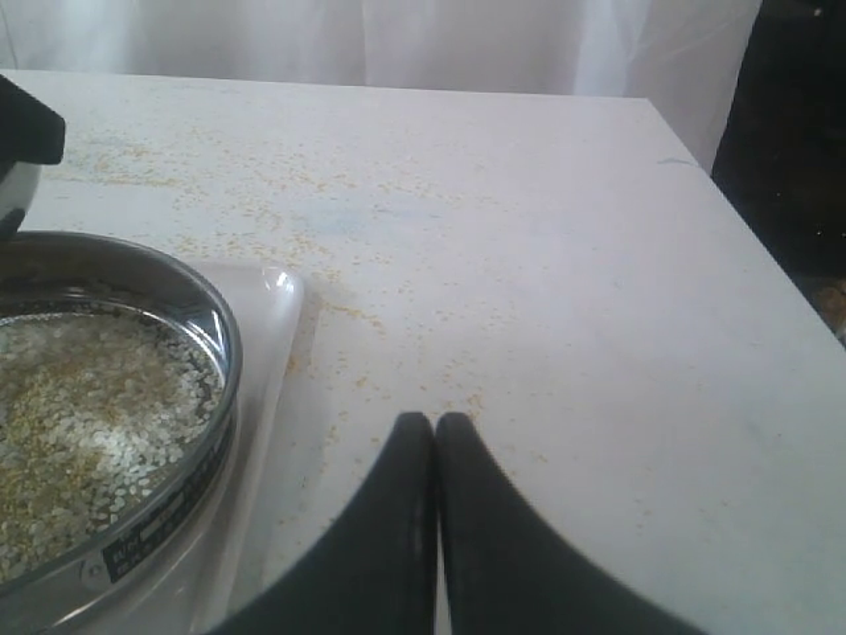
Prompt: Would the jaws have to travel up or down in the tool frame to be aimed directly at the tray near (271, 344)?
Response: Down.

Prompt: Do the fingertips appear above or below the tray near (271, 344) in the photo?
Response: Below.

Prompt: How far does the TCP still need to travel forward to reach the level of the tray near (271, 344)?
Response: 22.7cm.

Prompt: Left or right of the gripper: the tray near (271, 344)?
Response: Left.

